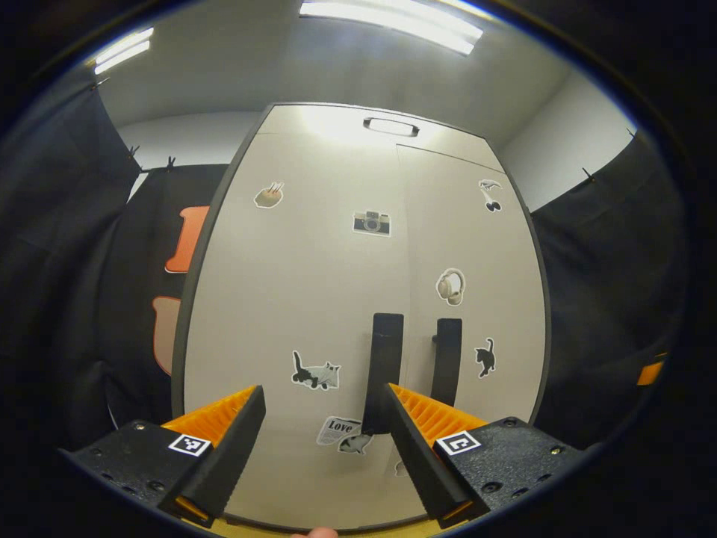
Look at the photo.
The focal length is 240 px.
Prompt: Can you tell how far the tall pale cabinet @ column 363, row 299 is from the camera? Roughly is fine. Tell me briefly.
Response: Somewhere near 265 mm.

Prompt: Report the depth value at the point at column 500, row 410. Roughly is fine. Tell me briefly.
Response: Estimated at 234 mm.

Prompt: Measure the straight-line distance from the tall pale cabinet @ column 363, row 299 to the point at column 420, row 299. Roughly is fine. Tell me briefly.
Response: About 70 mm, straight-line.

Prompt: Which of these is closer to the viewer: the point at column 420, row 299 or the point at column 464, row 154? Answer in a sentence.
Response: That would be the point at column 420, row 299.

